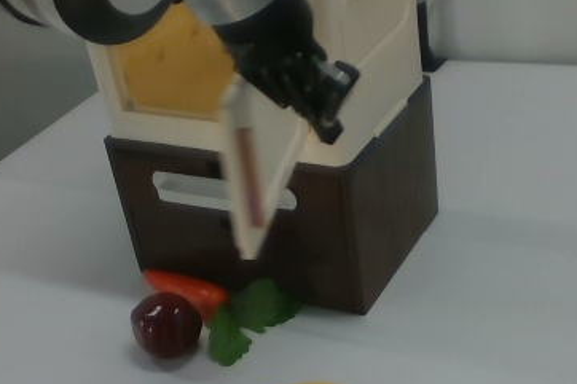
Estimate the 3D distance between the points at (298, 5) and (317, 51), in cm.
4.5
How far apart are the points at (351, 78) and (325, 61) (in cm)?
2.5
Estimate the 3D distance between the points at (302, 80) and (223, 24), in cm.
8.6
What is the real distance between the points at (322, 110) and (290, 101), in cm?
3.0
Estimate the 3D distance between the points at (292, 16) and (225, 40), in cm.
5.6
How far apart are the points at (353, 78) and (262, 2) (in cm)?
10.6
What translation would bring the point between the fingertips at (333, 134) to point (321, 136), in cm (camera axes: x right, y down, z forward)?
-1.2, 0.3, -1.0
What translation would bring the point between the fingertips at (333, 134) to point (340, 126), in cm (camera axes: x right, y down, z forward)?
0.5, -0.5, -1.7
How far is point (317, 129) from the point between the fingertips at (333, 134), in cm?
2.2
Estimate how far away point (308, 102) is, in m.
0.81
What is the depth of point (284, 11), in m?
0.72
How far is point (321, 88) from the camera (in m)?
0.81
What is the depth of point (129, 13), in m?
0.61
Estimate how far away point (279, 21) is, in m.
0.72
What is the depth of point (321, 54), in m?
0.77
